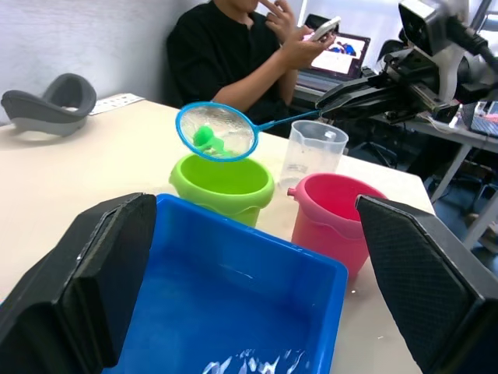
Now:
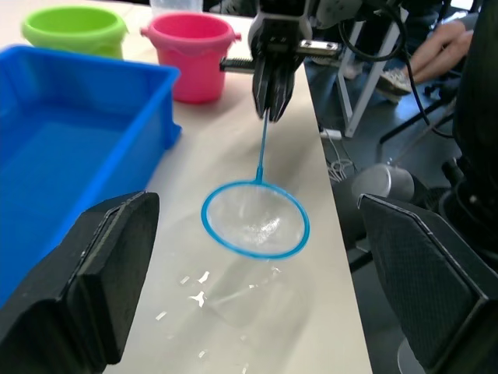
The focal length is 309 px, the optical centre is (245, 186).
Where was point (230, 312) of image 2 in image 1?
out of view
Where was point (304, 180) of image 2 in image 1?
out of view
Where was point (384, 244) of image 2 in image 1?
on the gripper
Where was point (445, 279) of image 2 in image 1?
on the gripper
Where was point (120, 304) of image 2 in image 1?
on the gripper
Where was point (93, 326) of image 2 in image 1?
on the gripper
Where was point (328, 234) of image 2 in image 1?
out of view
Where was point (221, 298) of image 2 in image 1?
out of view
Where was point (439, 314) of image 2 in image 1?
on the gripper
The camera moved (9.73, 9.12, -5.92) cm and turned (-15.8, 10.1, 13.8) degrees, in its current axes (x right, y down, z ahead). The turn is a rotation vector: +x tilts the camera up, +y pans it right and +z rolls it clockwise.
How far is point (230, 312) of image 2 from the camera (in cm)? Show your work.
Match in image 1: out of view, so can't triangulate
Depth by eye ≈ 24.4 cm
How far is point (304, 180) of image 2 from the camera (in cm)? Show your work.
Match in image 1: out of view, so can't triangulate
Depth by eye ≈ 36.7 cm
